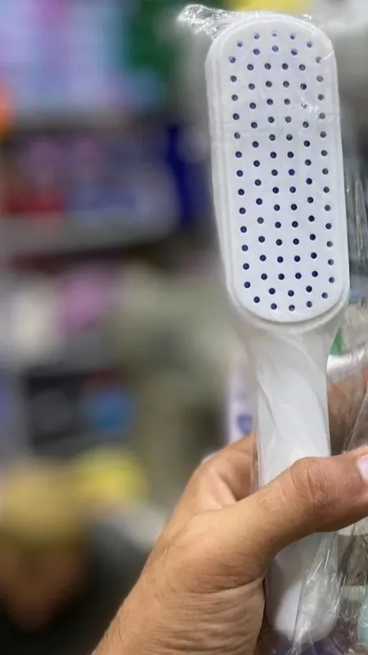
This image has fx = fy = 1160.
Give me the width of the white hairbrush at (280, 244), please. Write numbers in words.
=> four centimetres
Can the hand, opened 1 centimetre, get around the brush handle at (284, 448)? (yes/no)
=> no
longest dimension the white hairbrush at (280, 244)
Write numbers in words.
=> twenty-three centimetres
